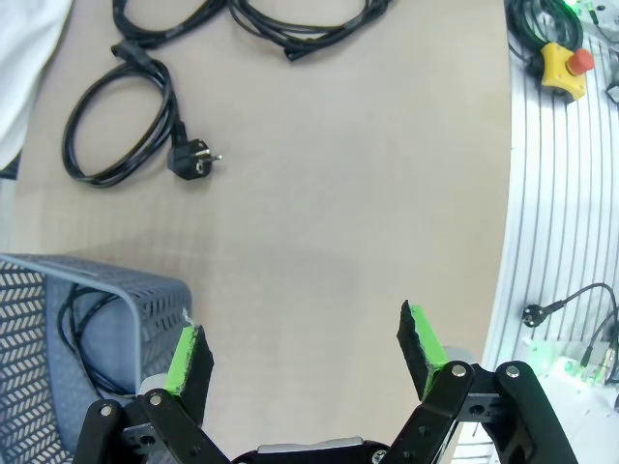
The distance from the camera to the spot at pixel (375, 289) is 33.2 cm.
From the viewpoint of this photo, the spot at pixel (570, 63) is 39.3 cm away.
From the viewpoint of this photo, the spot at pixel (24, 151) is 34.7 cm away.
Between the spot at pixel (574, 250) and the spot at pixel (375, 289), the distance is 39.6 cm.
